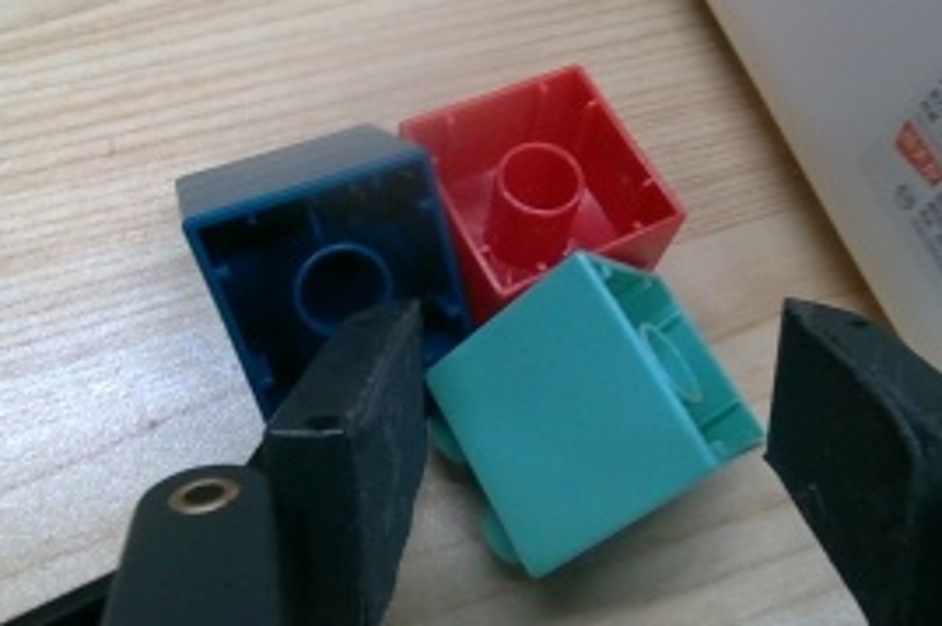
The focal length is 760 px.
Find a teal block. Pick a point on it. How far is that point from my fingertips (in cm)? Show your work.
Where the fingertips would meet: pixel (590, 369), depth ≈ 11.4 cm
Teal block: pixel (579, 407), depth ≈ 9.2 cm
Ahead = object depth - fingertip depth = 9.2 - 11.4 = -2.2 cm
Right of the fingertips ≈ -0.3 cm
Down from the fingertips ≈ 0.3 cm
Distance = √(ahead² + right² + down²) = √((-2.2)² + (-0.3)² + 0.3²) = 2.2 cm
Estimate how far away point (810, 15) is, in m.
0.119
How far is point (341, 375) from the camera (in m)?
0.074
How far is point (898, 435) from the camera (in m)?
0.069
